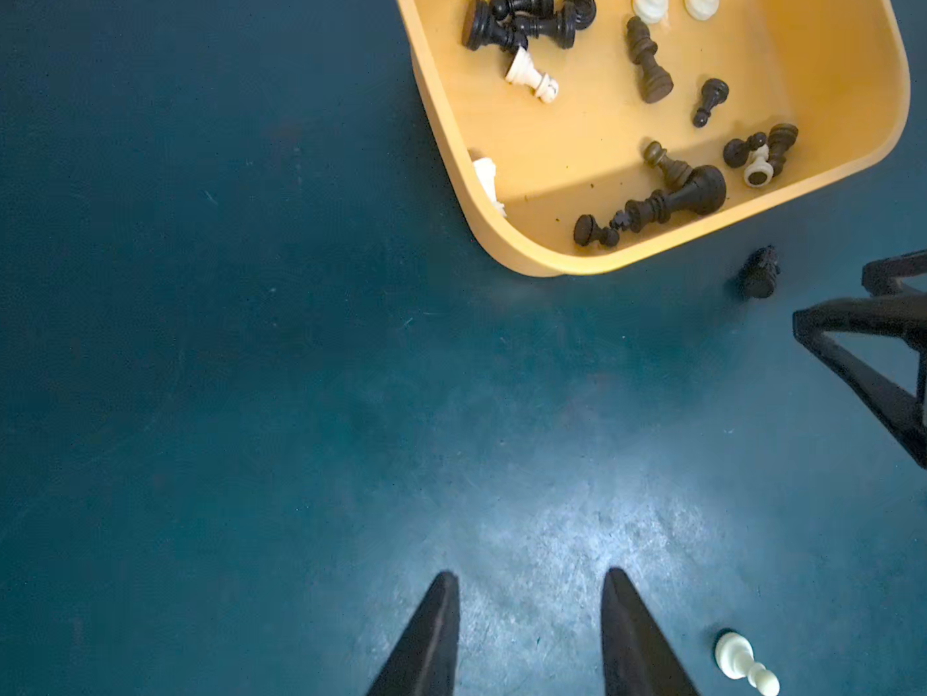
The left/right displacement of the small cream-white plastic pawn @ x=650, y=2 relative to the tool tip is 7 centimetres right.
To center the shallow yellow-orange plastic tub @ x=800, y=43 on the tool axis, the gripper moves 16 centimetres right and 12 centimetres up.
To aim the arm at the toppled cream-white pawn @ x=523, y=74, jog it 0 centimetres left and 11 centimetres up.
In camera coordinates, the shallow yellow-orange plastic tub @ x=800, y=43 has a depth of 26 centimetres.
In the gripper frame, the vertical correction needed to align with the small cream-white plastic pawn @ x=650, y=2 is 14 centimetres up.
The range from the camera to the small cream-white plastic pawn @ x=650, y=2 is 25 centimetres.
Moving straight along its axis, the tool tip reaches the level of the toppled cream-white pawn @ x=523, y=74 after 20 centimetres.
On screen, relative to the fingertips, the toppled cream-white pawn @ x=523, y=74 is higher.
